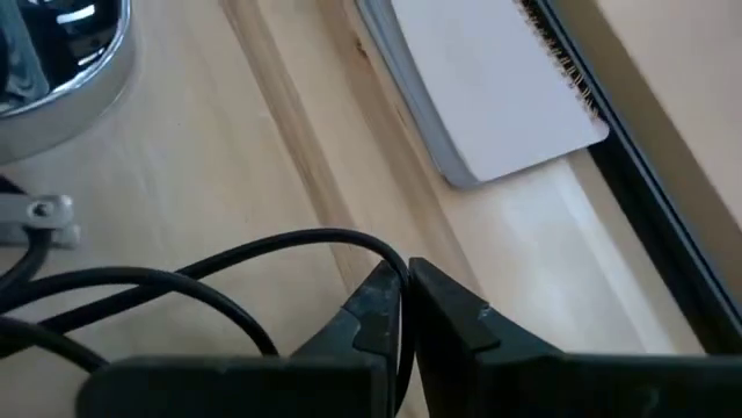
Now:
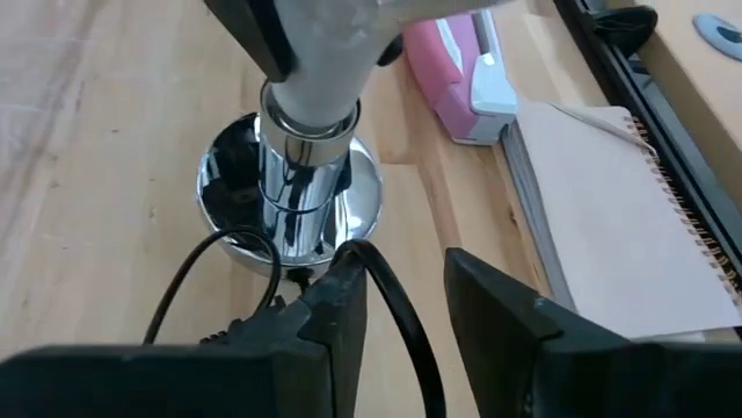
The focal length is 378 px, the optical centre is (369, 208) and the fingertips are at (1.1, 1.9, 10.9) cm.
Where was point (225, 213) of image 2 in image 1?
out of view
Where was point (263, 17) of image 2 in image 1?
out of view
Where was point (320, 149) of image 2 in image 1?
out of view
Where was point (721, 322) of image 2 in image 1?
[579, 142]
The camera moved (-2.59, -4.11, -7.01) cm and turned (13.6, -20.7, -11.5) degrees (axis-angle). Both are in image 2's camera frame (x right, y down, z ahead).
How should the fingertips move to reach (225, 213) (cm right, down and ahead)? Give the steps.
In image 1: out of view, so can't triangulate
Estimated depth: about 18.3 cm
Right of the camera = (x - centre x) * depth / focal length = (225 - 369) * 18.3 / 378 = -7.0 cm
Down from the camera = (y - centre y) * depth / focal length = (213 - 208) * 18.3 / 378 = 0.2 cm
Offset = (right, down, depth) - fingertips = (-7.0, 0.2, 18.3) - (1.1, 1.9, 10.9) = (-8.1, -1.7, 7.4) cm
Between the fingers? no
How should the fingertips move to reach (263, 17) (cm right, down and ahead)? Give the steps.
In image 1: out of view, so can't triangulate
Estimated depth: about 10.2 cm
Right of the camera = (x - centre x) * depth / focal length = (263 - 369) * 10.2 / 378 = -2.9 cm
Down from the camera = (y - centre y) * depth / focal length = (17 - 208) * 10.2 / 378 = -5.2 cm
Offset = (right, down, depth) - fingertips = (-2.9, -5.2, 10.2) - (1.1, 1.9, 10.9) = (-4.0, -7.1, -0.7) cm
Between the fingers? no
